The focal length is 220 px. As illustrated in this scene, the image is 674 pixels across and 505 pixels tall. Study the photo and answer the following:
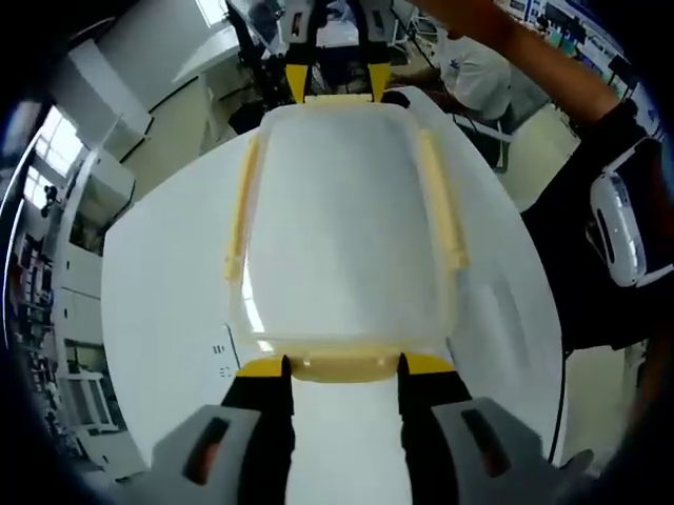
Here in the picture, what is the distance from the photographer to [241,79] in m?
1.71

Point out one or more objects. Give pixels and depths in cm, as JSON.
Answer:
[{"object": "round white table", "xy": [158, 275], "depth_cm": 37.7}, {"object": "box", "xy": [342, 210], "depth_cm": 14.4}]

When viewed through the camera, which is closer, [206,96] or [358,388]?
[358,388]

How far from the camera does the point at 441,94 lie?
25.33 inches

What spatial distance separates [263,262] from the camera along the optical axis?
13.5 cm

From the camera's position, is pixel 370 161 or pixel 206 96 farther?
pixel 206 96

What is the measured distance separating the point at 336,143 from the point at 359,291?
11.4 cm

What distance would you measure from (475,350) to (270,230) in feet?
1.05

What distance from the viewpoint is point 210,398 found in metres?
0.29

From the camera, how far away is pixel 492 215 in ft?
1.07

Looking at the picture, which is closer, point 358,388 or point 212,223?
point 358,388

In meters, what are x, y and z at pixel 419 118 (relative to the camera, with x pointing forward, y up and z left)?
(0.411, 0.300, -0.172)

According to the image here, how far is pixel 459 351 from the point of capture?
0.27 meters

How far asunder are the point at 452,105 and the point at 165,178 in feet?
7.41

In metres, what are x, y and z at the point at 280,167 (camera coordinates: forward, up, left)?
(0.155, 0.064, 0.047)

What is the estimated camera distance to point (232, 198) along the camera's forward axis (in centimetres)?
40.2

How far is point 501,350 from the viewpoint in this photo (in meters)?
0.26

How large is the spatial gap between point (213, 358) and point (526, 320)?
1.774 feet
